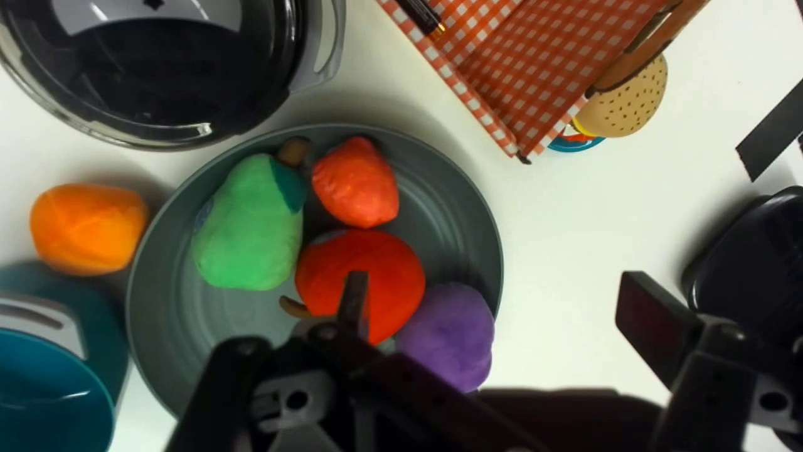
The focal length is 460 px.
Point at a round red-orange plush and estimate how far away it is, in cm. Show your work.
Location: (88, 217)
Opposite edges: (88, 184), (88, 275)
Apparent size = 275 − 184 = 91 px
Actual size ≈ 5.1 cm
Distance from the camera = focal length × actual size / apparent size = 460 × 5.1 / 91 = 25.8 cm
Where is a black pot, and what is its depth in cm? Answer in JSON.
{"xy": [163, 74], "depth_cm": 18.5}
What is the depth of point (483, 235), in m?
0.338
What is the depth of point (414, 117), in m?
0.322
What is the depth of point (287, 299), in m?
0.330
